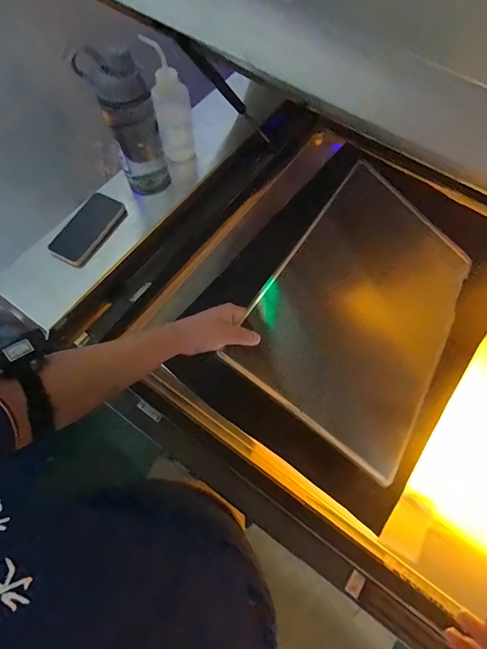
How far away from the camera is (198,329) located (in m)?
0.503

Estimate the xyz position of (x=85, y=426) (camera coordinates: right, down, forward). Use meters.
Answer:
(-0.217, 0.140, 0.492)

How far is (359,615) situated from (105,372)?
4.180 feet

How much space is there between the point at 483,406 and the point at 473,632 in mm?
657

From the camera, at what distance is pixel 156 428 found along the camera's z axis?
0.610 meters

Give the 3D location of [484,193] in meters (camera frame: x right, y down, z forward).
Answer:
(0.557, -0.302, 0.830)

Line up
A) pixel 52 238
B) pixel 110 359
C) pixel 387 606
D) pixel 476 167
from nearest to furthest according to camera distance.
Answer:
pixel 110 359 → pixel 387 606 → pixel 52 238 → pixel 476 167

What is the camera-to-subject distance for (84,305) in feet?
2.199

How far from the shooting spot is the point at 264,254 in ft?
2.551

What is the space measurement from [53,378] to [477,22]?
98.5cm

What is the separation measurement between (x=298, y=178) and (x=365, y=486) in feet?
2.190

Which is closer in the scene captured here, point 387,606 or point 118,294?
point 387,606

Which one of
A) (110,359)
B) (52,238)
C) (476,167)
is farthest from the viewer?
(476,167)

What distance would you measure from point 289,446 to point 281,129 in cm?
72.6

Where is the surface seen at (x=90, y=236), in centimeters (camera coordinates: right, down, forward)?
(-29.4, -16.9, 69.3)

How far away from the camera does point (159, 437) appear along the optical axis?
2.006 feet

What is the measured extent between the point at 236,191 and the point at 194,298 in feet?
0.869

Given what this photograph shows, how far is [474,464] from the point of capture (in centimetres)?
86.1

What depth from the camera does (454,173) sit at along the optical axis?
32.95 inches

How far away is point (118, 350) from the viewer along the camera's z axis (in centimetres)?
47.4

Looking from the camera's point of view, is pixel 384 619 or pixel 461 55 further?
pixel 461 55

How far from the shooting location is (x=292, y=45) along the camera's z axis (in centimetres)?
78.3
